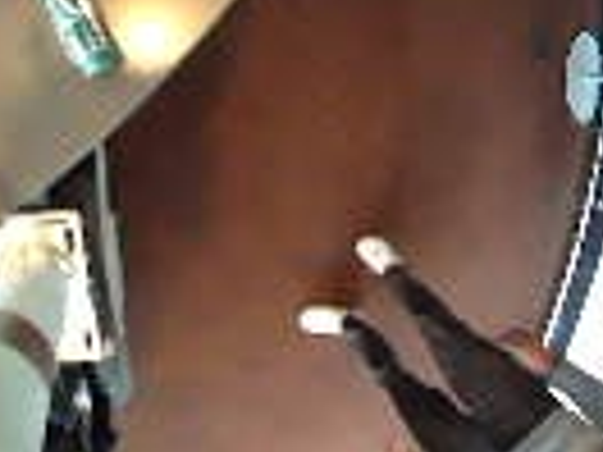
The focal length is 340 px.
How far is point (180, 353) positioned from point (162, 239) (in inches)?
17.95

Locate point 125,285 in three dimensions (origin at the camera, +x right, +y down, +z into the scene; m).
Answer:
(-0.588, 0.198, 1.083)

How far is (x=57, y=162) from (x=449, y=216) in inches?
61.32

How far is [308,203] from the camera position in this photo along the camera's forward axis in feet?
4.05

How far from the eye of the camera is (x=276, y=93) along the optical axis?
107.2 cm

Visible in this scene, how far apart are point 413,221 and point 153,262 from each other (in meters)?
1.05

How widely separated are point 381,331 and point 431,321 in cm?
51.7

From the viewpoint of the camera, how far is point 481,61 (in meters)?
1.32

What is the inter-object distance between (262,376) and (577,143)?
240.1 centimetres

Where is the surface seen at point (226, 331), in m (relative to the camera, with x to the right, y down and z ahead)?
(-0.291, 0.397, 1.273)

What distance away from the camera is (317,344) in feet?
4.79

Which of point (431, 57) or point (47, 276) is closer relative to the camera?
point (47, 276)

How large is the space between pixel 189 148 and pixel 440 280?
1317 mm

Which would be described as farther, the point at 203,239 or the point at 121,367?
the point at 203,239

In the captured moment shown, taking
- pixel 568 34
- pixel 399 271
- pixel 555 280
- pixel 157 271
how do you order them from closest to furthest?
pixel 157 271 < pixel 399 271 < pixel 568 34 < pixel 555 280

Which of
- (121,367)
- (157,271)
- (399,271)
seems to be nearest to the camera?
(121,367)

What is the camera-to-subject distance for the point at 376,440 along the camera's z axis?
189.4cm

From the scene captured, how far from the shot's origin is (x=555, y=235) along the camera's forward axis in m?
2.01

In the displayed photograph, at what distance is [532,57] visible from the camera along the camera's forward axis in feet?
4.69

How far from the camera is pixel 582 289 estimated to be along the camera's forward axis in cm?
210.7

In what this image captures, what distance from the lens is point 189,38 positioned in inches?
10.24

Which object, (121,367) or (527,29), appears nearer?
(121,367)

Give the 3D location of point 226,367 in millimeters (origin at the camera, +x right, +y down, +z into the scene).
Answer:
(-311, 566, 1321)
